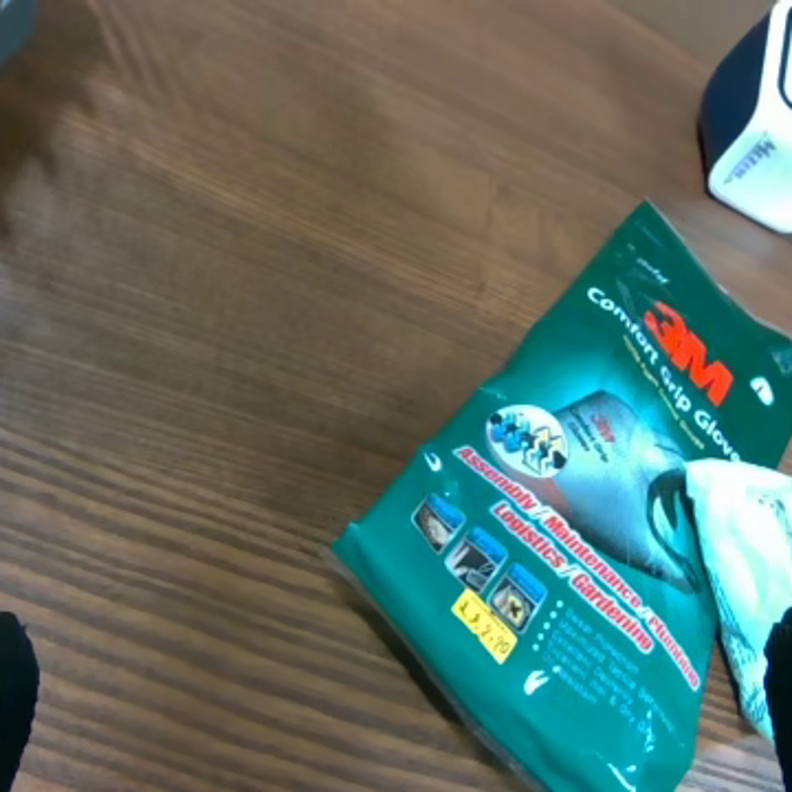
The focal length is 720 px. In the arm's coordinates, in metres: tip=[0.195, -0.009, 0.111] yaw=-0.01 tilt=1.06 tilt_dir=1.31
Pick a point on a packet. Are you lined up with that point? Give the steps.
Packet: at (522, 553)
Going straight down, the gripper lands at: (203, 743)
Offset right in the image: about 0.088 m
Offset up in the image: about 0.058 m
Image right, in the arm's axes = (cos(yaw), sin(yaw)) = (cos(-0.01), sin(-0.01)) = (1.000, -0.010)
Image up, in the arm's axes = (-sin(yaw), cos(yaw)) = (0.010, 1.000)
Move = offset right * image right + offset up * image up = 0.088 * (1.000, -0.010) + 0.058 * (0.010, 1.000) = (0.089, 0.057) m
Goal = tip + move = (0.195, -0.009) + (0.089, 0.057) = (0.284, 0.048) m
Distance to move = sqrt(0.089^2 + 0.057^2) = 0.106 m
Lined up (within 0.02 m)? 0.106 >= 0.02, so no
